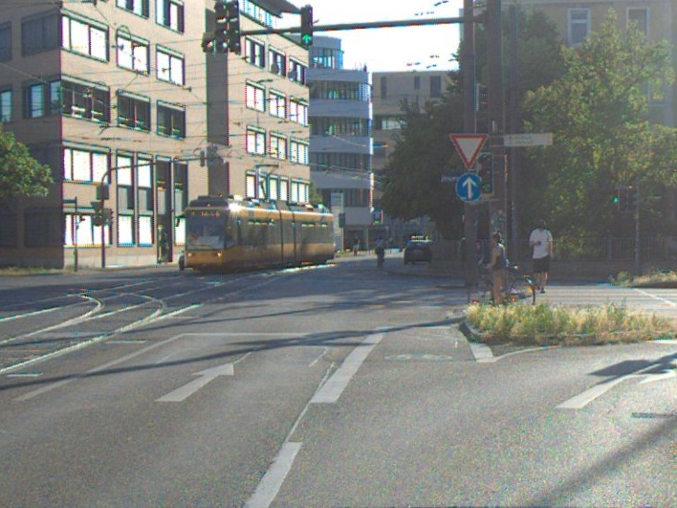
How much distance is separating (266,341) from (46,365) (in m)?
4.56

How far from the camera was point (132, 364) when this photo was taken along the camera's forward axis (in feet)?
64.3

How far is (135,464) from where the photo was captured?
1087cm

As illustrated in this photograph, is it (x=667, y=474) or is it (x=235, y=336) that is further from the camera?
(x=235, y=336)

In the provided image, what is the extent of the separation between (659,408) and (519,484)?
176 inches

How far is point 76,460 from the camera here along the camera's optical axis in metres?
11.1

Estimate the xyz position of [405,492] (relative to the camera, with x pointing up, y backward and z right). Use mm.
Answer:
(-1423, -9720, 422)

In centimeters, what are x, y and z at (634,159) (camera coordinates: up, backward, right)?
(382, -6461, 1252)

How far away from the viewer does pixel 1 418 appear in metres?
13.8

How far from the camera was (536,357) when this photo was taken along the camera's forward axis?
2028 centimetres

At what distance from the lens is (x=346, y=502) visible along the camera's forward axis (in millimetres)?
9258

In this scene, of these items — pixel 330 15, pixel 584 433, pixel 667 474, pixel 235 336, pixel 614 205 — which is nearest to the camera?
pixel 667 474

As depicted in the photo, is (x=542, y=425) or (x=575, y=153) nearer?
(x=542, y=425)

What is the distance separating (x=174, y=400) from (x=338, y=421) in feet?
7.99

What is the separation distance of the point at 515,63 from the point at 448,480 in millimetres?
54782

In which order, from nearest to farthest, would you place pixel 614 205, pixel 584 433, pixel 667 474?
pixel 667 474
pixel 584 433
pixel 614 205

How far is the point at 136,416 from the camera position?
13978mm

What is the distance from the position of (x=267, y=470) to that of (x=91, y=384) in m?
6.71

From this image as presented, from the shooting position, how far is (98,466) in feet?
35.8

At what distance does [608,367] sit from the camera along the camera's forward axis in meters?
18.4

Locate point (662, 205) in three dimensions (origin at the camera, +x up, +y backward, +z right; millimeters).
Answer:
(2025, -65670, 13930)

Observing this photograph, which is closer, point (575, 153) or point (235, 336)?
point (235, 336)

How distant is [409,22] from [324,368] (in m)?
16.2
